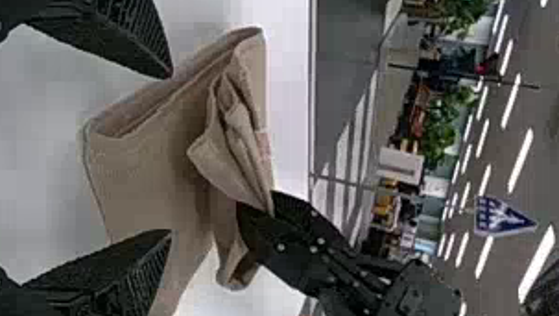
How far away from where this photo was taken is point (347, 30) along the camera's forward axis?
13.624 feet

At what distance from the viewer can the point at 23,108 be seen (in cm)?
21.9

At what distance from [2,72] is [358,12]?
4688 mm

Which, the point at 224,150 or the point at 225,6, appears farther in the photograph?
the point at 225,6

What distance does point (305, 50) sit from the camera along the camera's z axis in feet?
1.995

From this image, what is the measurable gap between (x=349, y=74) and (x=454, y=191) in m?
6.862

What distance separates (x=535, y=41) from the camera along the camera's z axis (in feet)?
23.176

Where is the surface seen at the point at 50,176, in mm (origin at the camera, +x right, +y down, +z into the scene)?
(-131, 11, 243)

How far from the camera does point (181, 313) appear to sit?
0.418 metres

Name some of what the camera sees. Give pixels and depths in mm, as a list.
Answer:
- towel (159, 174): 292 mm

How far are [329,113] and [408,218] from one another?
21.053 feet

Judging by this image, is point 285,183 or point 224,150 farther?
point 285,183

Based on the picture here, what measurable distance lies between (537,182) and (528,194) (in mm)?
348

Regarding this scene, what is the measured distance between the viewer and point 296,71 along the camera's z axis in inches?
23.12

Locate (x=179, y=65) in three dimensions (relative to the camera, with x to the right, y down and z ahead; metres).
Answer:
(-0.075, -0.071, 0.315)

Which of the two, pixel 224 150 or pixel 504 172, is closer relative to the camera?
pixel 224 150

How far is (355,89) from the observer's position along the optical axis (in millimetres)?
5041

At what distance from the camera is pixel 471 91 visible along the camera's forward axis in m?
9.868
